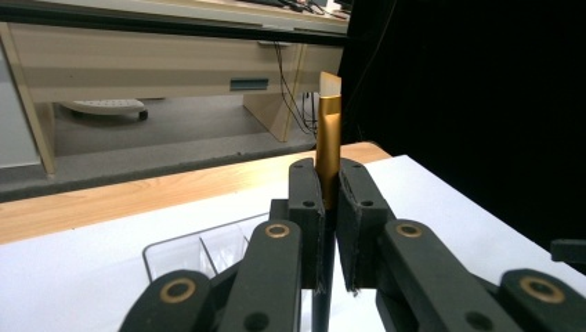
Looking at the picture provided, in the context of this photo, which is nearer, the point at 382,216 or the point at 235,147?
the point at 382,216

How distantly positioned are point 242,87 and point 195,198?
1.170 meters

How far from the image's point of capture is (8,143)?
1090 millimetres

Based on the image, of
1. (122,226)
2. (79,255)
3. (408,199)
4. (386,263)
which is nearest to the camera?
(386,263)

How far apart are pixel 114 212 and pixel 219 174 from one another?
0.540 ft

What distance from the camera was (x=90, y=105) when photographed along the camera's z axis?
1531 millimetres

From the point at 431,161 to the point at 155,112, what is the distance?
1607mm

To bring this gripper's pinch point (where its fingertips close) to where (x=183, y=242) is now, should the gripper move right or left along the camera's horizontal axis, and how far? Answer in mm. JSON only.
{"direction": "left", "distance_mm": 97}

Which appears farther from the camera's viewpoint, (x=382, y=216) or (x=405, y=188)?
(x=405, y=188)

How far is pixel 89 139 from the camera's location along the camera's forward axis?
1.503 metres

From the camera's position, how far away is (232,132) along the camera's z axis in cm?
183.5

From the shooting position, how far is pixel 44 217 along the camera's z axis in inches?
14.45

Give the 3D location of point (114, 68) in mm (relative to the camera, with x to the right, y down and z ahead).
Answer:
(-706, -385, 1173)

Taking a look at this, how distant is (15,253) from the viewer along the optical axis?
0.996 ft

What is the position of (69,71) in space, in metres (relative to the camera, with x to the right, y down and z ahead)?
(-0.828, -0.352, 1.102)

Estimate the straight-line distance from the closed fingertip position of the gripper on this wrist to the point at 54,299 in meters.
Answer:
0.304

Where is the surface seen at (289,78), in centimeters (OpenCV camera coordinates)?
(-2.1, -48.1, 164.0)

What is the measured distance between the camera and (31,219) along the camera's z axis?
0.362 m

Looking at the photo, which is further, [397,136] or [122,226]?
[397,136]

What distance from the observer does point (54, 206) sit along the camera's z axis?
0.384 meters

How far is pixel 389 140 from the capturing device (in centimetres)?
170.4

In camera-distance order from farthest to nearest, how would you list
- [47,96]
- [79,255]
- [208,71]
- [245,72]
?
[245,72] > [208,71] > [47,96] > [79,255]

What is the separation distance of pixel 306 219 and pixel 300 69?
5.426 ft

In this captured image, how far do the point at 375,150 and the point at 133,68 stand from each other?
1.044 metres

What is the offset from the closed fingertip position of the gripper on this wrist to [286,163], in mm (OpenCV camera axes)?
(-22, -12, 461)

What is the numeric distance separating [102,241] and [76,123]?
160.5cm

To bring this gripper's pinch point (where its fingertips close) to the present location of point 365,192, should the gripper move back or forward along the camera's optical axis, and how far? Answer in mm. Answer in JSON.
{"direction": "back", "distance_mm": 30}
